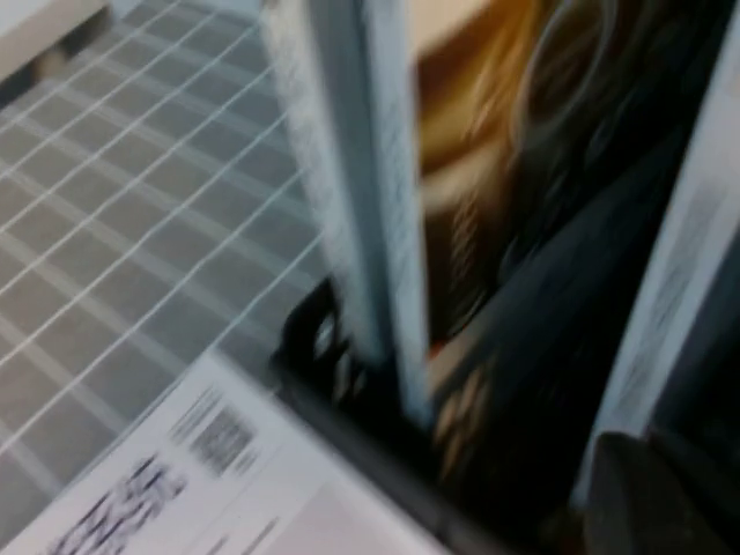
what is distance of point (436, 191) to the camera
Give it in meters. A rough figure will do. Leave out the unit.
0.17
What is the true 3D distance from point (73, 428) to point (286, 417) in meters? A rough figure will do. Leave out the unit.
0.14
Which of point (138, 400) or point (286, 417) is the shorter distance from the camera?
point (286, 417)
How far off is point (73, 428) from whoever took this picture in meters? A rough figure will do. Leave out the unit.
0.36
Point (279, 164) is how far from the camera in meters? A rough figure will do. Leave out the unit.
0.45
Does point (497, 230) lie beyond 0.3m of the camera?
nope
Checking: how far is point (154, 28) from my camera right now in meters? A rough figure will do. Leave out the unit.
0.55
